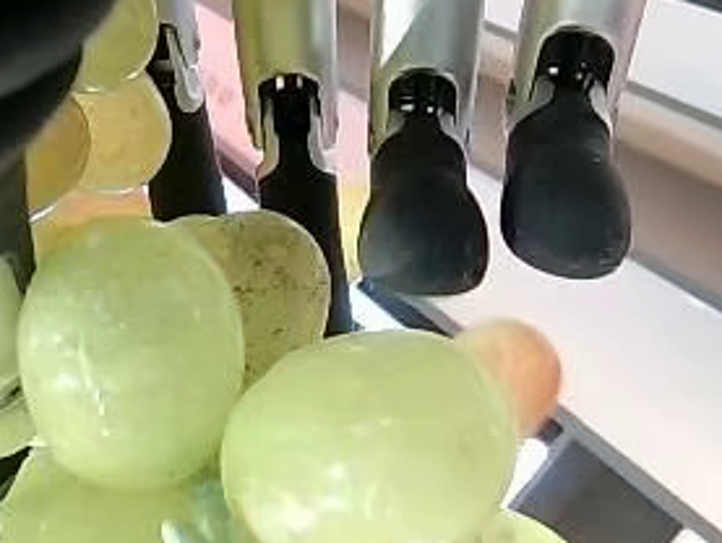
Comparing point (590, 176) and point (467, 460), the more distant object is point (590, 176).
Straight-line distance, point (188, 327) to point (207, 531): 2.4 cm.
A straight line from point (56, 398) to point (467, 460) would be 4.6 cm long.
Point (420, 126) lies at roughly 16.8 cm from the camera.
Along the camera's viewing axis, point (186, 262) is 9.6 cm out.
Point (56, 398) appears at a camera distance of 8.9 cm.
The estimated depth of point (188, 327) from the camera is 9.3 cm.
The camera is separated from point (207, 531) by 9.5 cm.
